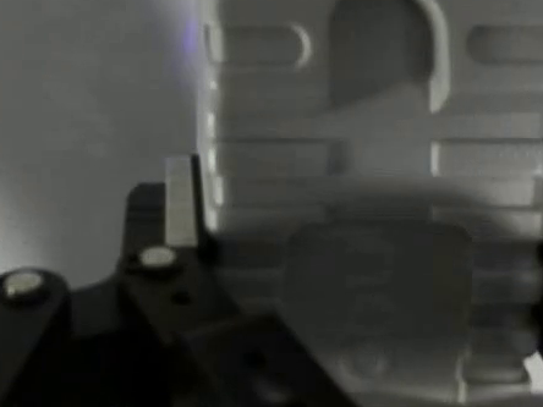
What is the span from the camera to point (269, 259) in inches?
5.38

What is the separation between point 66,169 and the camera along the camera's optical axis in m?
0.310

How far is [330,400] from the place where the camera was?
0.314ft

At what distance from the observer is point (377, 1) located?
0.442 feet

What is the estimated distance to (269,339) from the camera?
0.104m

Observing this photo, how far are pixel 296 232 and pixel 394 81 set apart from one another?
0.027 meters

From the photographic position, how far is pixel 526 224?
141 millimetres

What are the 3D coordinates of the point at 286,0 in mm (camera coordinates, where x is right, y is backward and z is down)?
(2, -130, -30)

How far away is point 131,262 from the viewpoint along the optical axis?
0.126 m

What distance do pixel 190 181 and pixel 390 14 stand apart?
1.71 inches

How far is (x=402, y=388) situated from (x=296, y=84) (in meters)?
0.050

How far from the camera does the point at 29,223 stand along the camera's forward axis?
0.305 meters

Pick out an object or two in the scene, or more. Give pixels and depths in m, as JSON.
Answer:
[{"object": "grey ribbed block", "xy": [376, 144], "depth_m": 0.136}]

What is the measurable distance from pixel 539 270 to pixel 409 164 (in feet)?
0.090

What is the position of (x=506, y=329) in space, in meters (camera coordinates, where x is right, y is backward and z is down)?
(0.036, -0.145, 0.019)
